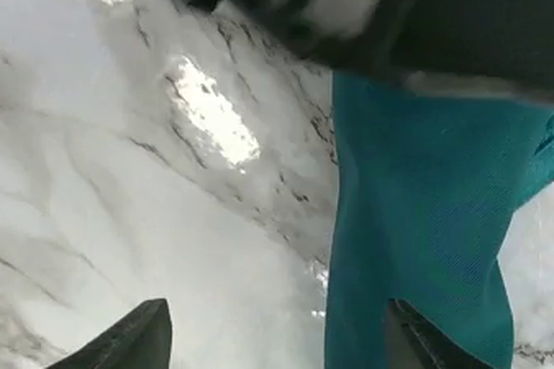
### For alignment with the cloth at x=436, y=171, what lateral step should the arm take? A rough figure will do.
right 39 mm

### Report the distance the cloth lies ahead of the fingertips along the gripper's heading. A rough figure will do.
31 mm

